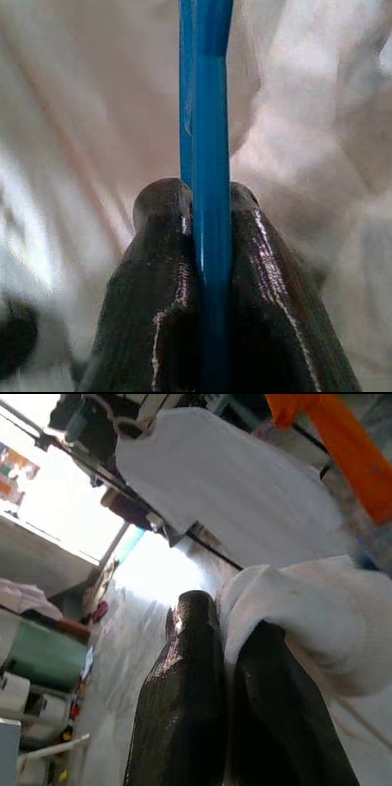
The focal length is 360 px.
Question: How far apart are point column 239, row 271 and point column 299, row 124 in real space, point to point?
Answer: 77.7 centimetres.

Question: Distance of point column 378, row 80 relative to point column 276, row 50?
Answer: 24.1 centimetres.

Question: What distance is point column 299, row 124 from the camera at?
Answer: 78.8 centimetres.

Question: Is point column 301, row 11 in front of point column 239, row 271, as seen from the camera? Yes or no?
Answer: No.

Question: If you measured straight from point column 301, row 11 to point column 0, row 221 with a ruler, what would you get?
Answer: 89.8 centimetres.

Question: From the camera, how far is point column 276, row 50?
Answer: 86.3 centimetres.

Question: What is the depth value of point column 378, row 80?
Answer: 77.8 centimetres.

